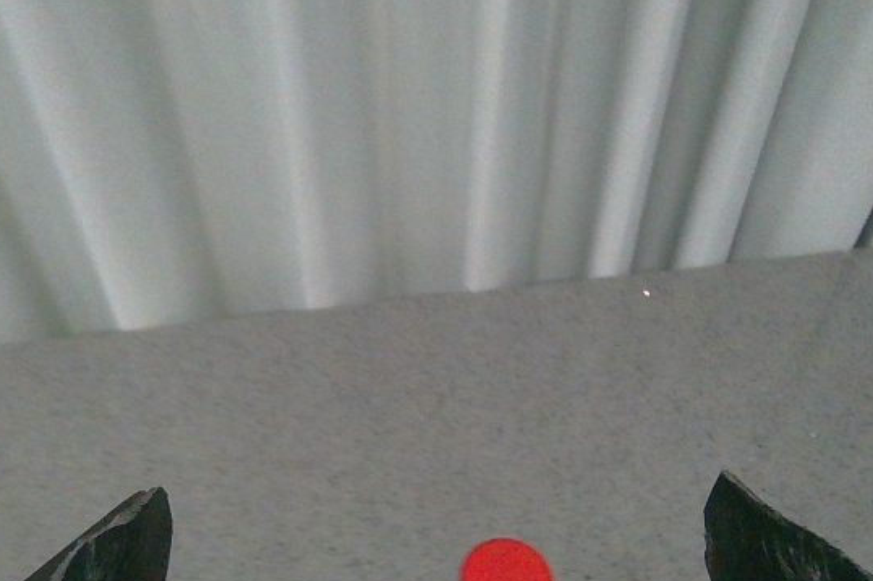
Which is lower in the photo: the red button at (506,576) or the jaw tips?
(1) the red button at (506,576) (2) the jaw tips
1
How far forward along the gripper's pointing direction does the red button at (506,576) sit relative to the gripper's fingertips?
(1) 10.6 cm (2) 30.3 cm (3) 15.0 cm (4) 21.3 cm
1
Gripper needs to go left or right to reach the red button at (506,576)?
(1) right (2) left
1
